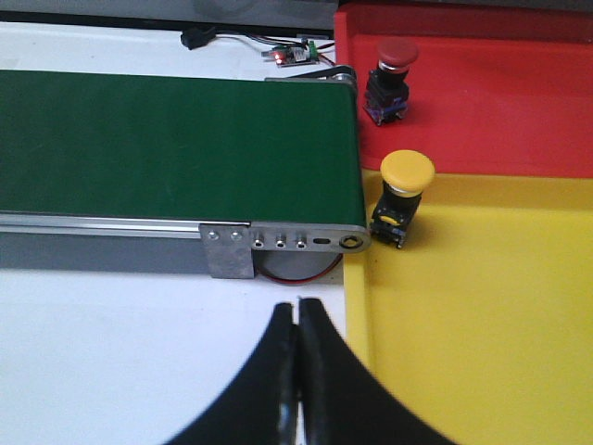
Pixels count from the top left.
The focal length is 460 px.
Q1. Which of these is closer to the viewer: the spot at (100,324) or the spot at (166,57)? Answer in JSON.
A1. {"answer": "spot at (100,324)"}

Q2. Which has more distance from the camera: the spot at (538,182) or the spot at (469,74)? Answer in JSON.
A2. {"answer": "spot at (469,74)"}

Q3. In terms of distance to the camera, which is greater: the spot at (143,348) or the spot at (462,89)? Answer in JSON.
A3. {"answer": "spot at (462,89)"}

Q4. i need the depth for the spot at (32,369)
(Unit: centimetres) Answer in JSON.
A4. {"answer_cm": 30.9}

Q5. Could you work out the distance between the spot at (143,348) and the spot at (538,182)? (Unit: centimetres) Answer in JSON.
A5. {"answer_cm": 33.6}

